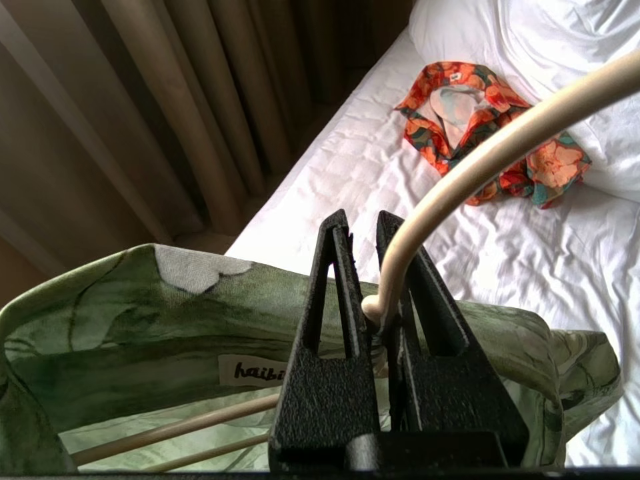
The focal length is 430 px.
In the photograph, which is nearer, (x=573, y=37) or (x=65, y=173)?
(x=573, y=37)

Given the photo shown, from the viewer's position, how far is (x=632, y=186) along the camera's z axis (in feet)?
2.56

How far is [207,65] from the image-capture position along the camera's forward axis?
146.6 cm

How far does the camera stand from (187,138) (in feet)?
4.85

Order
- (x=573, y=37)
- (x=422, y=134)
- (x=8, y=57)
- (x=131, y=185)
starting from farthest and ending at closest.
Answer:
1. (x=131, y=185)
2. (x=8, y=57)
3. (x=422, y=134)
4. (x=573, y=37)

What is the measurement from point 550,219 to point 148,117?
4.497 ft

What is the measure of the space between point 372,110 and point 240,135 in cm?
69.8

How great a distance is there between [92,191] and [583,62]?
1.50 metres

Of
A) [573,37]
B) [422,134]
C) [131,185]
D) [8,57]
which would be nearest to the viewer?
[573,37]

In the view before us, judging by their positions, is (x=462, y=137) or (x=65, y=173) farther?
(x=65, y=173)

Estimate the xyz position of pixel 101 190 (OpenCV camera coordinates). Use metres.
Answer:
(-0.778, -0.177, 1.547)

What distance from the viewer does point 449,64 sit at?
0.99 metres

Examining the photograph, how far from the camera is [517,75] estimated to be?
0.89 meters

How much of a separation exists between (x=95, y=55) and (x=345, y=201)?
102.8 centimetres

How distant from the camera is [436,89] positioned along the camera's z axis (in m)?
1.03

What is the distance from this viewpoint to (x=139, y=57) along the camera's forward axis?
1334 mm

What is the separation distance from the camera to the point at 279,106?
1.72 meters

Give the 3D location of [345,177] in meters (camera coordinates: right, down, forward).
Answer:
(0.057, -0.138, 0.959)

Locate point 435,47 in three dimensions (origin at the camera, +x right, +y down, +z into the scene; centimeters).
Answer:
(29.2, -48.9, 108.3)

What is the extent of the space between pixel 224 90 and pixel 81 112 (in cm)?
46.8

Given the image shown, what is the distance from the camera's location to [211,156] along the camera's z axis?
1.54 m

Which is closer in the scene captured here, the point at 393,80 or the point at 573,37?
the point at 573,37

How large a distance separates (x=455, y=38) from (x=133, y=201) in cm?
122.3
